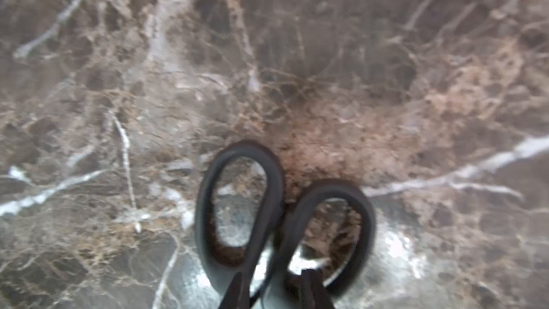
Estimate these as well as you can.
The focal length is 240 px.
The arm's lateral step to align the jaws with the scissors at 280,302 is 0.4cm to the right.
